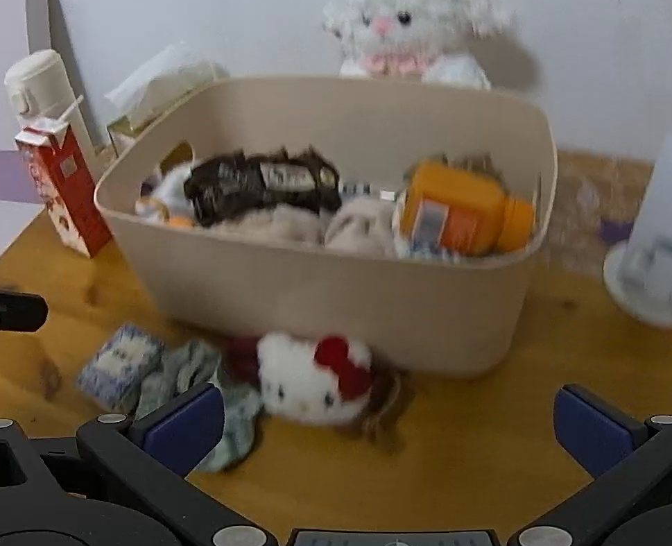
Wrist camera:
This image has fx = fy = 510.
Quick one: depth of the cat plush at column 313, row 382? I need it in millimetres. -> 286 millimetres
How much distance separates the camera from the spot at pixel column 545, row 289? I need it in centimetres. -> 37.4 centimetres
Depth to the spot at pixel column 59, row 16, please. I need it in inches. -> 23.5 inches
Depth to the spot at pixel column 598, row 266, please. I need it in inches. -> 15.1 inches
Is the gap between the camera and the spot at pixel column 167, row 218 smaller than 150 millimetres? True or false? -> false
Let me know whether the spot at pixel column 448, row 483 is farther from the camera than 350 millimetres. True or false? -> false
